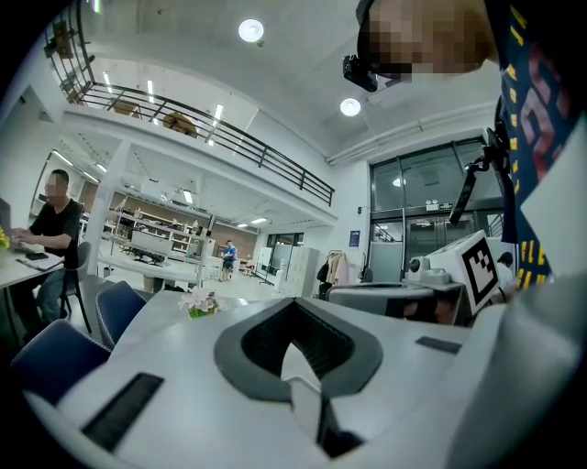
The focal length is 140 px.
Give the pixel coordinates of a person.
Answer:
(54, 224)

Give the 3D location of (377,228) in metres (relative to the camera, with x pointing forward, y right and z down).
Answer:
(3.604, 2.403, -0.120)

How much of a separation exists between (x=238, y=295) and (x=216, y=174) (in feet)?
11.163

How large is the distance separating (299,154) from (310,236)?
114.05 inches

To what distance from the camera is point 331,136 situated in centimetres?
432.8

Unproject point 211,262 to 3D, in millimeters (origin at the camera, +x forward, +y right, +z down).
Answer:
(4770, -3108, 1134)

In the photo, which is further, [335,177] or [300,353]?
[335,177]

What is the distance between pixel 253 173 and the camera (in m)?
2.669

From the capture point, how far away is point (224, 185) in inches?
123.64

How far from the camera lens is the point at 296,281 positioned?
439.0 cm

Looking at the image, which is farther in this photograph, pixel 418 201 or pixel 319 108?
pixel 319 108

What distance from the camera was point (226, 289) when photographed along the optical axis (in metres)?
4.127

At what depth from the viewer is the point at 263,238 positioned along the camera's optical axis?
20.451 feet

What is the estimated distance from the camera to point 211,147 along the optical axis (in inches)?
83.51

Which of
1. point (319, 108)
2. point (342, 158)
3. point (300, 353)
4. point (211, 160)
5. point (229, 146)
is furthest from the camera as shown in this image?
point (342, 158)

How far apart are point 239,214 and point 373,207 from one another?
4844 mm

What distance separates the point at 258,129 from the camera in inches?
125.25

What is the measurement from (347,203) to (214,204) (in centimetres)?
462.2
